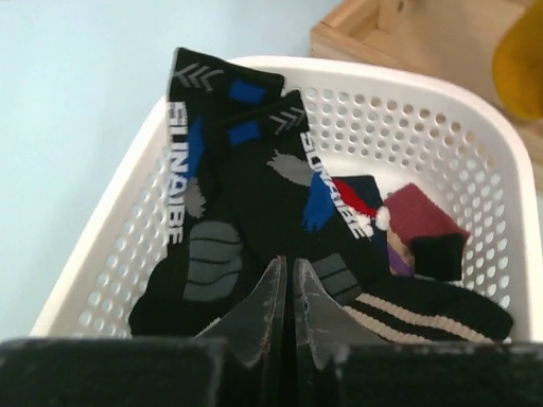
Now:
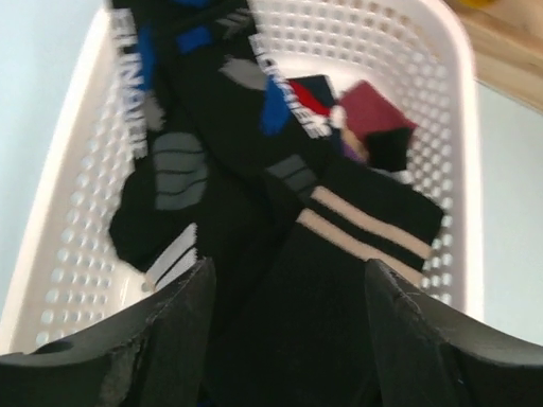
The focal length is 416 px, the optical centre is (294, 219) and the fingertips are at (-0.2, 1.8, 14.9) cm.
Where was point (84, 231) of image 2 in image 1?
[103, 314]
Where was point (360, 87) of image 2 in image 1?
[407, 190]
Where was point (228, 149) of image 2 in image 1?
[266, 243]
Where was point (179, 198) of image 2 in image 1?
[209, 289]
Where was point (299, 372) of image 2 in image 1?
out of view
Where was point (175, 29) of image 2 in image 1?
[228, 122]
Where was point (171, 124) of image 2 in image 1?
[210, 212]
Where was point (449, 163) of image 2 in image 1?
[507, 277]
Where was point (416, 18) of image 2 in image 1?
[469, 126]
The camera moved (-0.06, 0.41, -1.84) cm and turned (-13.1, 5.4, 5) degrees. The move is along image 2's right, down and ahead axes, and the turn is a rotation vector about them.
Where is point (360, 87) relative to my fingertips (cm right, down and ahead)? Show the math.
Same point in image 1: (407, 190)
Lens distortion: small
Without the rotation = (407, 190) rotated by (13.1, -5.4, -5) degrees = (363, 84)
Disparity in x = 363 − 360 = 3 px, too small to triangulate
Depth by eye ≈ 33.3 cm
Right of the camera = (x − centre x) × depth / focal length = (360 − 294) × 33.3 / 416 = 5.3 cm
Down from the camera = (y − centre y) × depth / focal length = (87 − 219) × 33.3 / 416 = -10.6 cm
Offset = (right, down, depth) − fingertips = (5.3, -10.6, 33.3) − (-0.2, 1.8, 14.9) = (5.5, -12.4, 18.4) cm
Between the fingers? no
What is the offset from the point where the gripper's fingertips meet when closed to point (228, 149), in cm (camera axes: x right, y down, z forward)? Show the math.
Same point in image 1: (266, 243)
Lens distortion: small
Without the rotation = (266, 243) rotated by (13.1, -5.4, -5) degrees = (224, 151)
Disparity in x = 224 − 228 = -4 px, too small to triangulate
Depth by eye ≈ 29.5 cm
Right of the camera = (x − centre x) × depth / focal length = (228 − 294) × 29.5 / 416 = -4.7 cm
Down from the camera = (y − centre y) × depth / focal length = (149 − 219) × 29.5 / 416 = -5.0 cm
Offset = (right, down, depth) − fingertips = (-4.7, -5.0, 29.5) − (-0.2, 1.8, 14.9) = (-4.5, -6.8, 14.6) cm
Between the fingers? no
